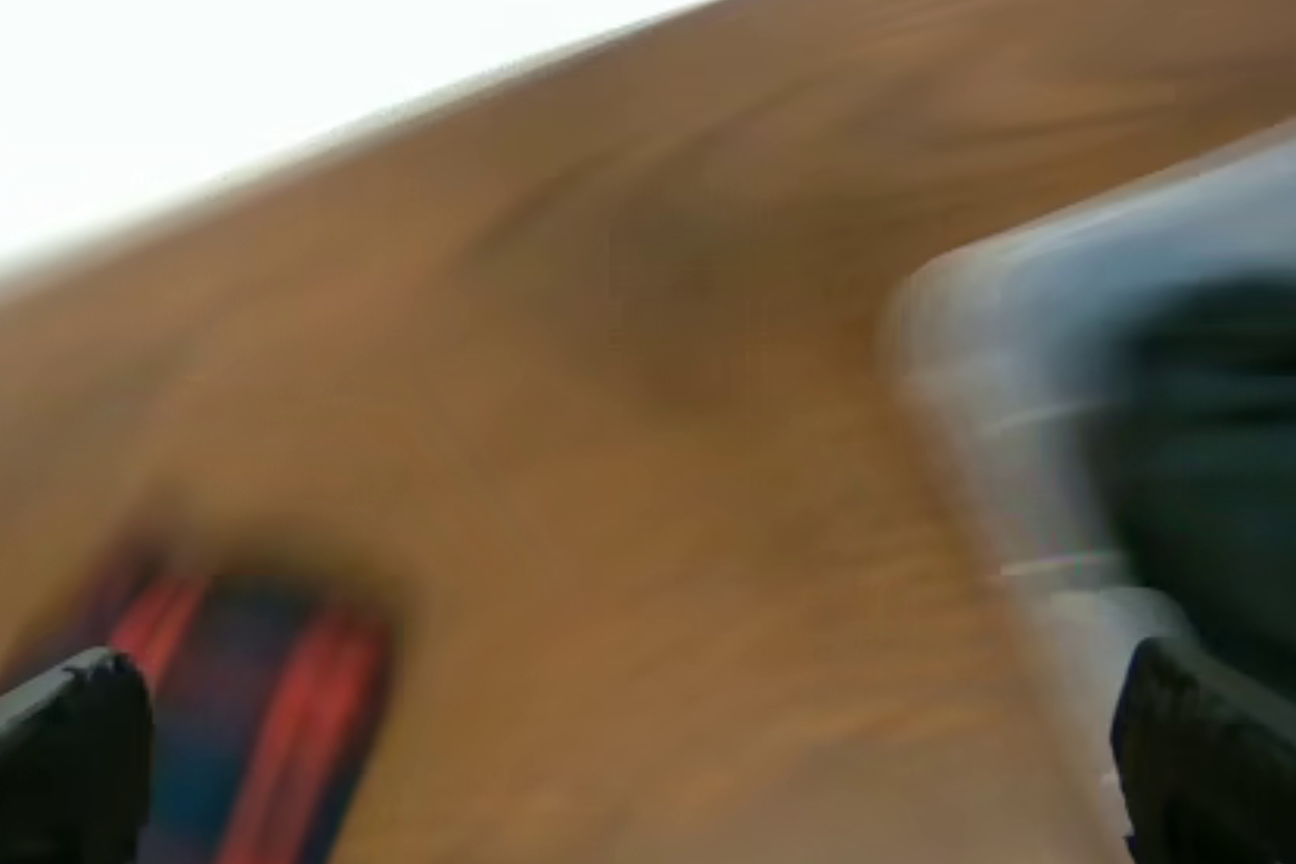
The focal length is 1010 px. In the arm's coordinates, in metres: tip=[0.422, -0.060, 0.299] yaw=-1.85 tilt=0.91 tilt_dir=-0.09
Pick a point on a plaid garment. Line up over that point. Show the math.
Plaid garment: at (262, 654)
Going straight down, the gripper lands at: (797, 776)
Error right in the picture: about -0.210 m
Error up in the picture: about 0.045 m
Picture right, in the arm's axes = (cos(yaw), sin(yaw)) = (cos(-1.85), sin(-1.85)) = (-0.276, -0.961)
Picture up, in the arm's axes = (-sin(yaw), cos(yaw)) = (0.961, -0.276)
Move = error right * picture right + error up * picture up = -0.210 * (-0.276, -0.961) + 0.045 * (0.961, -0.276) = (0.101, 0.189) m
Goal = tip + move = (0.422, -0.060) + (0.101, 0.189) = (0.523, 0.129) m
Distance to move = sqrt(0.101^2 + 0.189^2) = 0.214 m
Lined up before moving (within 0.02 m)? 0.214 >= 0.02, so no
